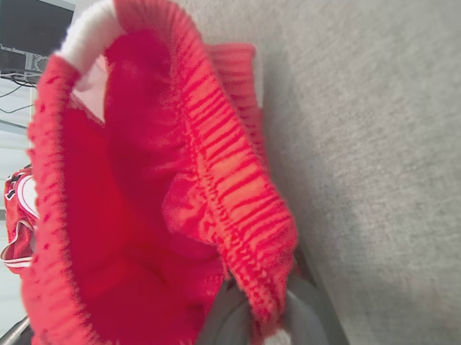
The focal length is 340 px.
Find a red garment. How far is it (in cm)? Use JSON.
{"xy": [166, 217], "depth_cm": 10.8}
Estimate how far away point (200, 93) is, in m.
0.091
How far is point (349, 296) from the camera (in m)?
0.096
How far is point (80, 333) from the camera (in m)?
0.082
